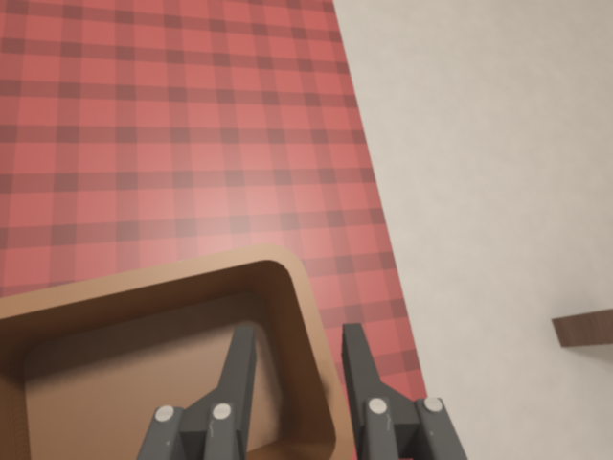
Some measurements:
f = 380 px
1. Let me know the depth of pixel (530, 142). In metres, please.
Approximately 1.52 metres.
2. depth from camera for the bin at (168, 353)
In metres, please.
Approximately 0.22 metres.
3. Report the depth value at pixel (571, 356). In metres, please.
Approximately 1.22 metres.
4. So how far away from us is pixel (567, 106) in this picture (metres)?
Approximately 1.66 metres.
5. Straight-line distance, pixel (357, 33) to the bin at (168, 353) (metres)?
Approximately 1.53 metres.
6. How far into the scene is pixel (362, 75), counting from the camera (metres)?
Approximately 1.41 metres.
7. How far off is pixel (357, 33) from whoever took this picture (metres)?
Approximately 1.48 metres.
